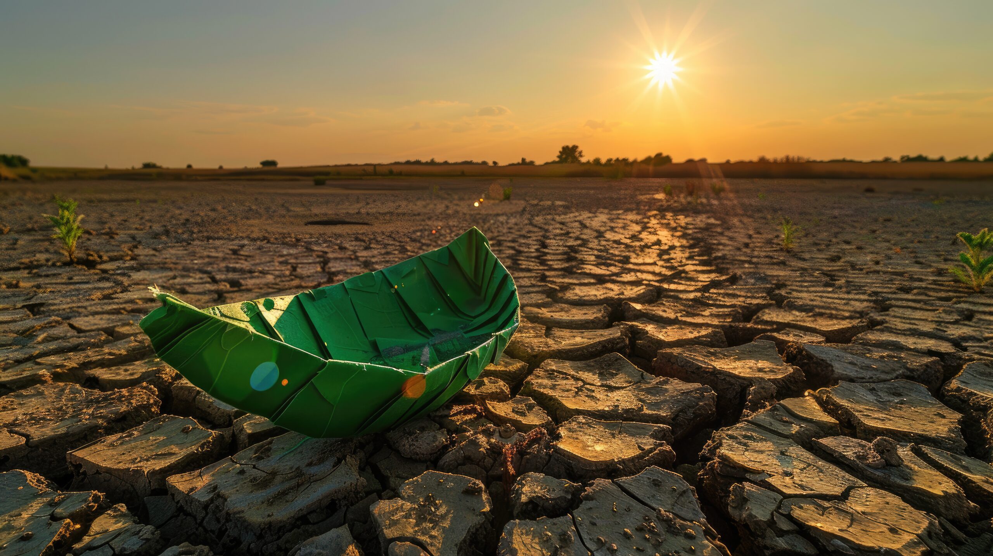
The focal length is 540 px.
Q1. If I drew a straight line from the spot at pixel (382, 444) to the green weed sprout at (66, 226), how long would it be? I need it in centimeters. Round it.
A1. 93

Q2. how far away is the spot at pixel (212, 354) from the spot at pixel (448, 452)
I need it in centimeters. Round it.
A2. 18

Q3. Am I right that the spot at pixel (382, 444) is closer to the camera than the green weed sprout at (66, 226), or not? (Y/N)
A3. Y

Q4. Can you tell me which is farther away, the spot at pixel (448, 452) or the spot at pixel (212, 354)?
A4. spot at pixel (448, 452)

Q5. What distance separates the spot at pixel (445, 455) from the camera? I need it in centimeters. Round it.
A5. 42

